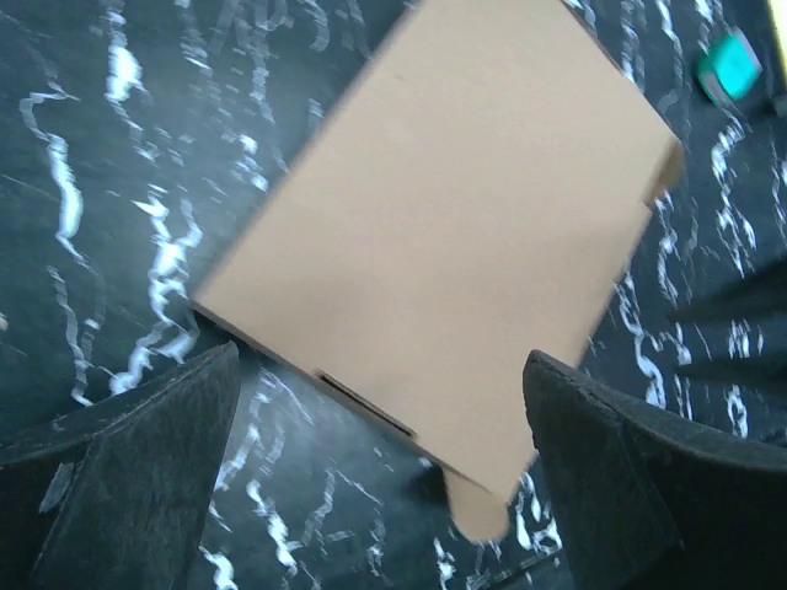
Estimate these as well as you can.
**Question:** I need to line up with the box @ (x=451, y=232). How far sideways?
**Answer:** 35 mm right

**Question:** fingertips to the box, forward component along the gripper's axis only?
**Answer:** 100 mm

